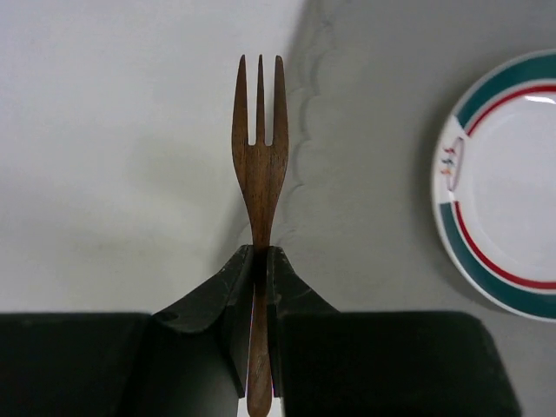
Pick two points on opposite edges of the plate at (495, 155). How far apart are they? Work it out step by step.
Real size ≈ 16.7 cm
Opposite edges: (493, 69), (493, 301)
Apparent size = 301 − 69 = 232 px
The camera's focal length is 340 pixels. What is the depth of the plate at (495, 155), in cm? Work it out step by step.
Distance from the camera = focal length × real size ÷ apparent size = 340 × 16.7 ÷ 232 = 24.5 cm
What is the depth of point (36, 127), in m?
0.254
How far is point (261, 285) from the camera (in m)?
0.133
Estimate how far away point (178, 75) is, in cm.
25.8
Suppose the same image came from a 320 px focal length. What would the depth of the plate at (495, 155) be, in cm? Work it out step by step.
Distance from the camera = focal length × real size ÷ apparent size = 320 × 16.7 ÷ 232 = 23.0 cm
